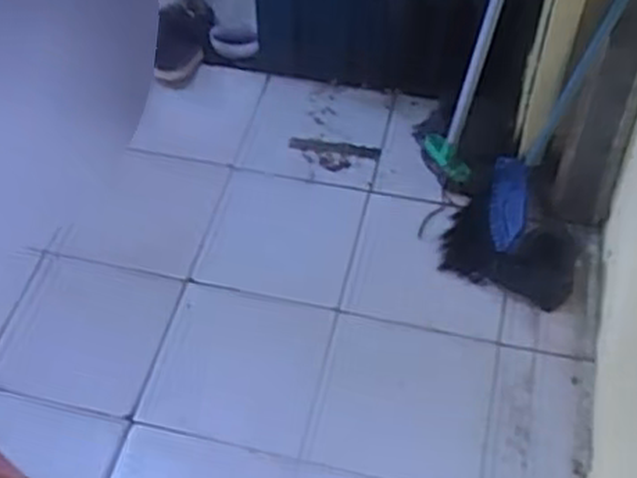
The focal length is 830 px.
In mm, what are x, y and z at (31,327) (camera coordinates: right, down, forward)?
(-578, 177, 1672)

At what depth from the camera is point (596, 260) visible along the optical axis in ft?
5.540

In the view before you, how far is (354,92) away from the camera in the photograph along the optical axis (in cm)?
185.0

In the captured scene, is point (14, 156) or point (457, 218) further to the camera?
point (14, 156)

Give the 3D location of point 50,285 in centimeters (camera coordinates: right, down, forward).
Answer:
(-53.6, 9.3, 166.2)

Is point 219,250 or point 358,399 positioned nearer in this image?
point 358,399

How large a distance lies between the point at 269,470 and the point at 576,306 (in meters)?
0.631

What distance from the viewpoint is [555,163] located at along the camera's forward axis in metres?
1.658

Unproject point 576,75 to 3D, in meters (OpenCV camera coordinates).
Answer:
(0.476, -0.301, 1.548)

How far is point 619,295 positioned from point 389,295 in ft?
1.332

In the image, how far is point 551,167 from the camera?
1.667 meters

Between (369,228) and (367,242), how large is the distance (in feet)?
0.101

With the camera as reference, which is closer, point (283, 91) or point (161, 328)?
point (161, 328)

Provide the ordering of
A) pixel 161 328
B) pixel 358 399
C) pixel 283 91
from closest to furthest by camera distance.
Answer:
pixel 358 399
pixel 161 328
pixel 283 91

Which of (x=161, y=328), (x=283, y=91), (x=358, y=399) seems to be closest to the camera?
(x=358, y=399)

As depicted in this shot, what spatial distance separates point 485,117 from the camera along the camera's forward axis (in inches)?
71.41

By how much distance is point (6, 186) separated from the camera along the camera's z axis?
6.026 ft

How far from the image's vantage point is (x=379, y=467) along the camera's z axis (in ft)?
4.585

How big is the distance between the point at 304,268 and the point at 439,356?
0.996ft

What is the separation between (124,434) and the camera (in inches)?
55.35

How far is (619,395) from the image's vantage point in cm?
140.9

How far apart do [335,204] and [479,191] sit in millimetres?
298

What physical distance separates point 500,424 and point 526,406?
2.34 inches
